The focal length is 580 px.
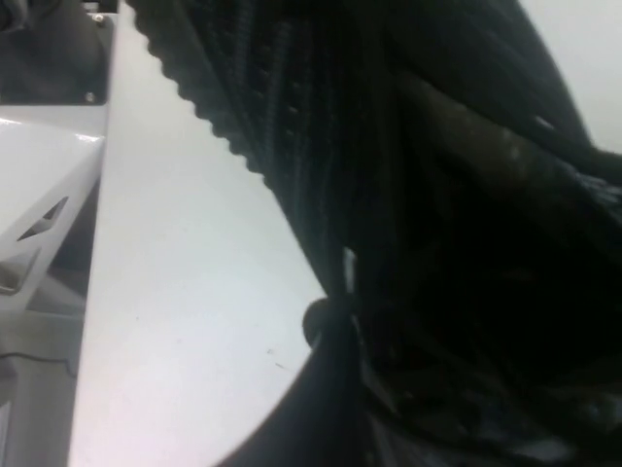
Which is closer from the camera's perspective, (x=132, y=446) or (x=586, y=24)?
(x=132, y=446)

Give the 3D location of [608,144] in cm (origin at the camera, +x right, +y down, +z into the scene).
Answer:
(24.0, -7.5, 46.3)

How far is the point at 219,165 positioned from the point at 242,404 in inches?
7.14

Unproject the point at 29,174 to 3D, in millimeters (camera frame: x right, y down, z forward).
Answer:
(-202, -49, 436)

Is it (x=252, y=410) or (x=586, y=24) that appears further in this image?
(x=586, y=24)

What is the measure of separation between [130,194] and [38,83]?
9.8 centimetres

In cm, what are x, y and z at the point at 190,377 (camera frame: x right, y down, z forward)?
(-7.7, 9.4, 40.0)

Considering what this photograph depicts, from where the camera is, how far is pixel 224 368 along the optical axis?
1.317 feet

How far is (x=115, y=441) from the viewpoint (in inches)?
15.23

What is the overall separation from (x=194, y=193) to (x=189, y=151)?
0.121 ft

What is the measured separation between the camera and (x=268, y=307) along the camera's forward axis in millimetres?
416

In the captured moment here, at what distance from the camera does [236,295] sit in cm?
42.0

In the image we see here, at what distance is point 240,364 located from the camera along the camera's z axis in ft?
1.320

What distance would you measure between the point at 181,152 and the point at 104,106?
66 mm

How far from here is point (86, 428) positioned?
0.390 metres

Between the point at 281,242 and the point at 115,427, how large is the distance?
16.9 cm

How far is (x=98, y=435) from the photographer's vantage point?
388 millimetres

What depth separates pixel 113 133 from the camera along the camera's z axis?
465mm

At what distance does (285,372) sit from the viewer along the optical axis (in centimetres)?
40.0

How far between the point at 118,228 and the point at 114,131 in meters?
0.082
